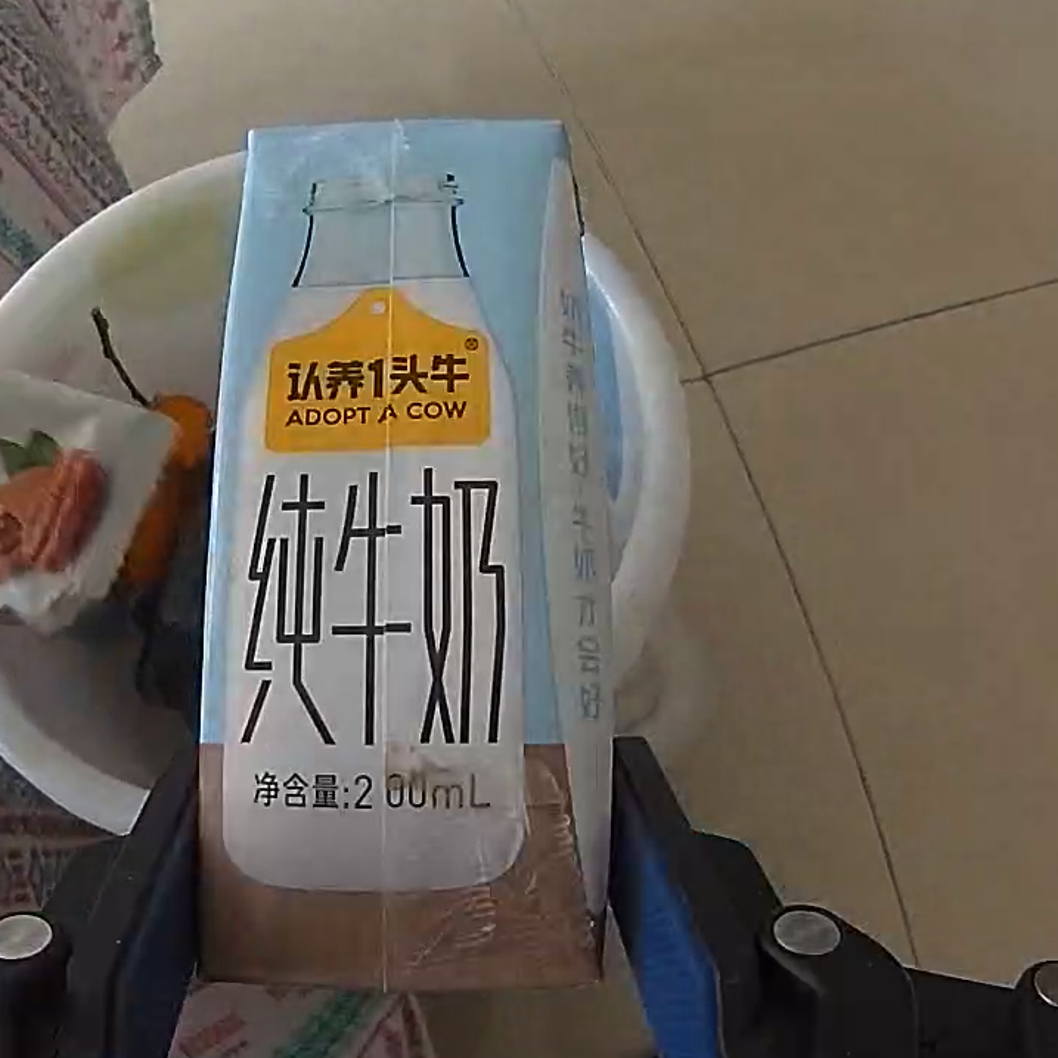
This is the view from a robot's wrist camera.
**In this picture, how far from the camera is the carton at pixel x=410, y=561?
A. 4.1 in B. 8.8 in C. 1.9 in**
A

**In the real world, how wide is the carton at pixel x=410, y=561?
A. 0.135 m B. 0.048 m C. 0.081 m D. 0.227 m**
B

